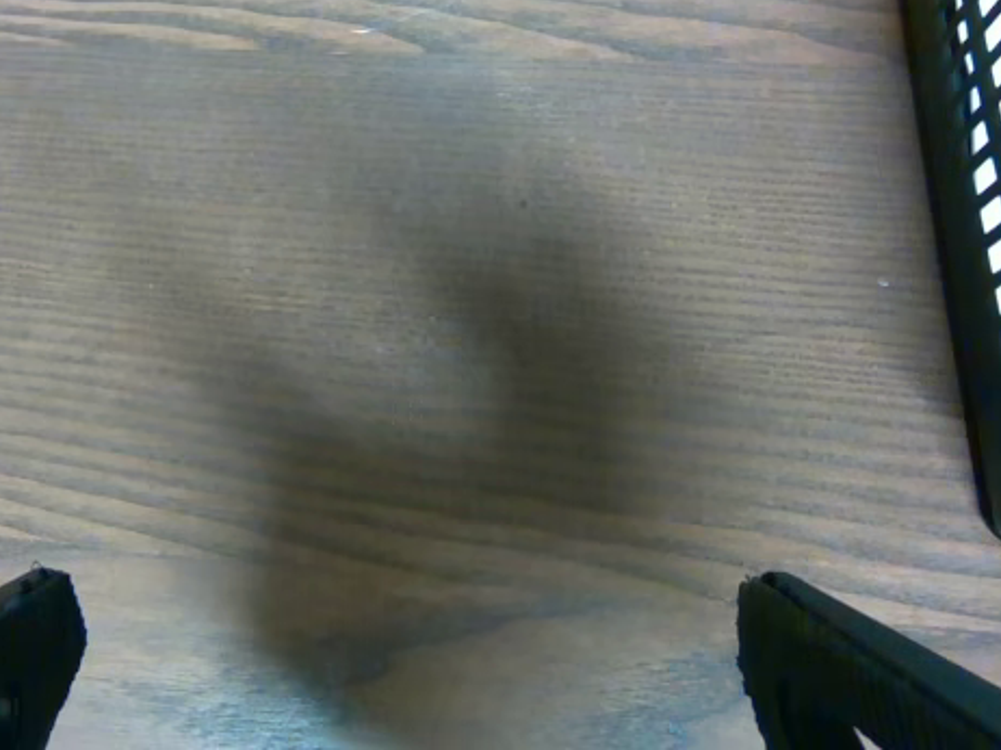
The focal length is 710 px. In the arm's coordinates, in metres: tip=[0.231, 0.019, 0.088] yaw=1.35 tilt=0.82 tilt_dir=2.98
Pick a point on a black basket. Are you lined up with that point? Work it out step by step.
Black basket: pixel (995, 35)
Going straight down, the gripper lands at: (416, 618)
Offset right in the picture ≈ 0.162 m
Offset up in the picture ≈ 0.152 m
Picture right, in the arm's axes = (cos(yaw), sin(yaw)) = (cos(1.35), sin(1.35)) = (0.219, 0.976)
Picture up, in the arm's axes = (-sin(yaw), cos(yaw)) = (-0.976, 0.219)
Move = offset right × picture right + offset up × picture up = 0.162 × (0.219, 0.976) + 0.152 × (-0.976, 0.219) = (-0.113, 0.191) m
Goal = tip + move = (0.231, 0.019) + (-0.113, 0.191) = (0.118, 0.210) m
Distance to move = √((-0.113)² + 0.191²) = 0.222 m
Lined up (within 0.02 m)? 0.222 ≥ 0.02, so no
